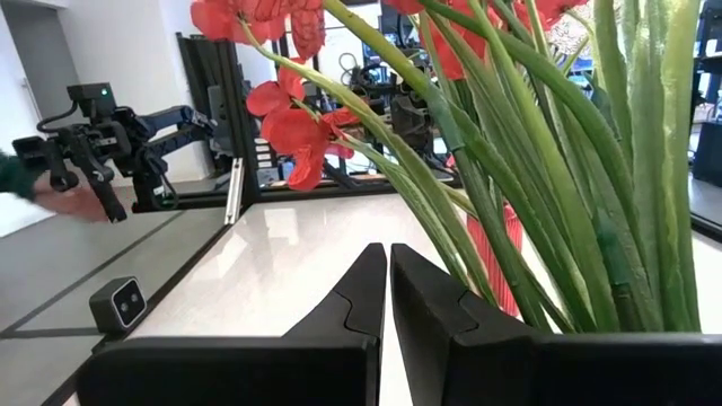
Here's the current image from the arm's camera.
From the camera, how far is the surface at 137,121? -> about 74.9 centimetres
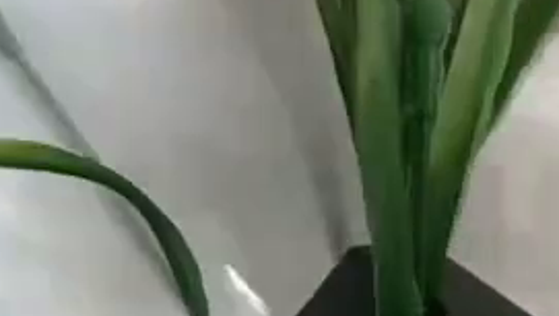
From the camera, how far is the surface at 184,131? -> about 15.2 centimetres
